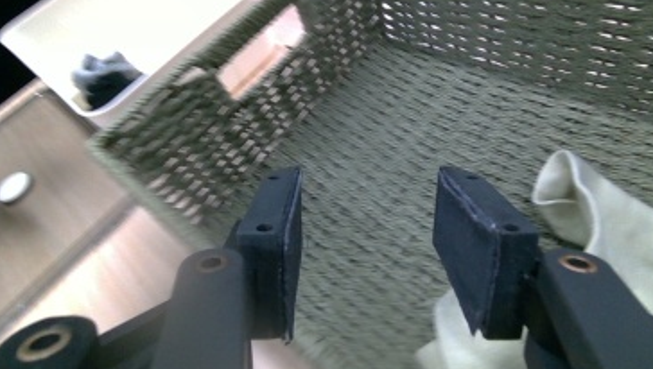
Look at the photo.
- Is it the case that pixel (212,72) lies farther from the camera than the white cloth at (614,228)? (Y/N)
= Y
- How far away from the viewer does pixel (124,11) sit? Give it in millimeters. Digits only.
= 513
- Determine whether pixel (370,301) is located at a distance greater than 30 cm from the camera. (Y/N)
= N
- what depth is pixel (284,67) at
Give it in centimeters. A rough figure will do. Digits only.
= 30
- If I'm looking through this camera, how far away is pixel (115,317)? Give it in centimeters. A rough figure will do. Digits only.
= 29
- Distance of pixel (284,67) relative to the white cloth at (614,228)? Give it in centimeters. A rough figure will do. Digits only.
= 24
